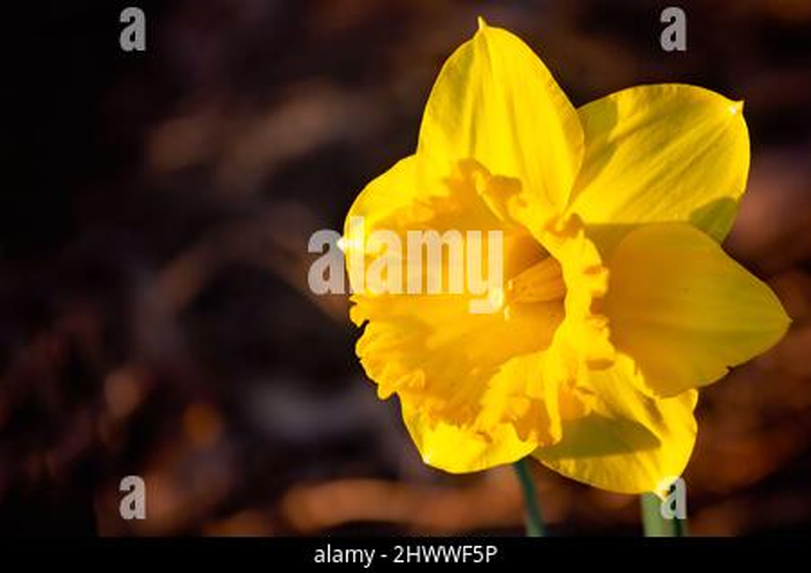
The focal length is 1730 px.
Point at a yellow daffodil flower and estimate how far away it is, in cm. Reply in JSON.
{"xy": [564, 271], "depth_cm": 32.9}
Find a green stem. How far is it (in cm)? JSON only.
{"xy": [530, 500], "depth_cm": 35.6}
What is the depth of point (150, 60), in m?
0.448
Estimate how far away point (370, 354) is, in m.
0.341
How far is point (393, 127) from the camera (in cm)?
45.0
